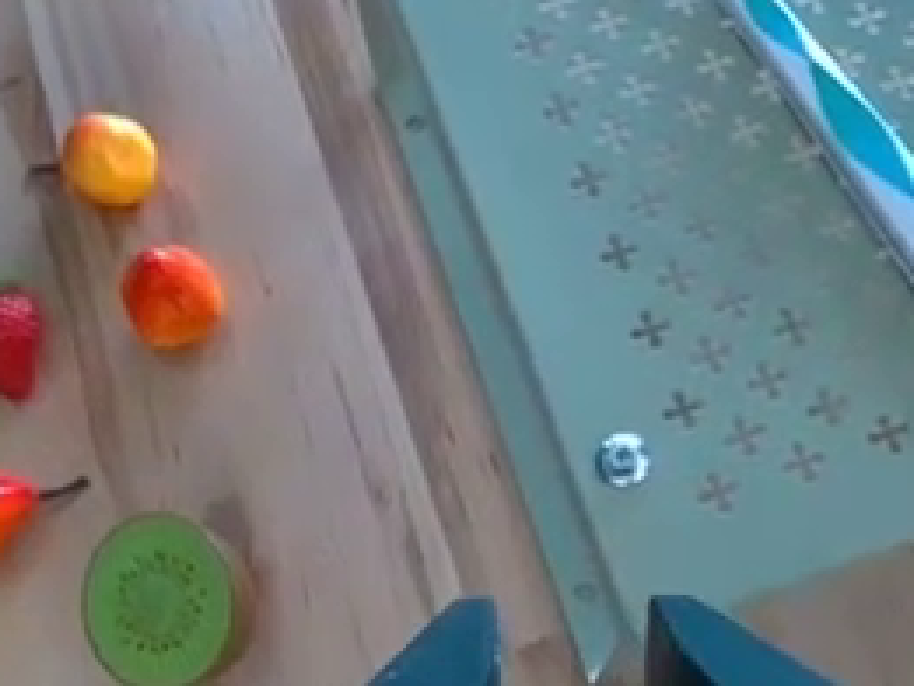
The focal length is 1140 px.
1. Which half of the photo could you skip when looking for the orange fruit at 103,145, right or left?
right
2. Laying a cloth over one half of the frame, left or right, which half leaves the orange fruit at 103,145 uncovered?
right
